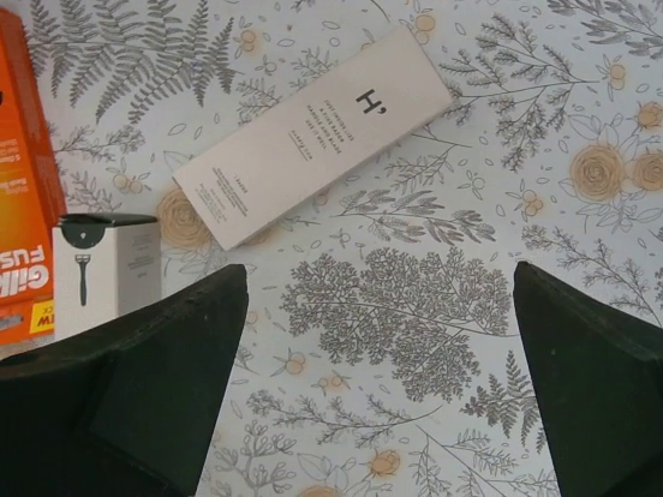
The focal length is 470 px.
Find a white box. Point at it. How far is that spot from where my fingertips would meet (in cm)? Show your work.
Where the fingertips would meet: pixel (380, 274), depth: about 14.9 cm
White box: pixel (314, 150), depth: about 27.8 cm
Ahead = object depth - fingertip depth = 27.8 - 14.9 = 12.9 cm
Right of the fingertips: about -4.0 cm
Down from the fingertips: about -5.6 cm
Straight-line distance = sqrt(ahead^2 + right^2 + down^2) = sqrt(12.9^2 + (-4.0)^2 + (-5.6)^2) = 14.6 cm
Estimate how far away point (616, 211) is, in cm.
32.9
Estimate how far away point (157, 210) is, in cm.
30.5
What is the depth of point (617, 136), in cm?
32.8
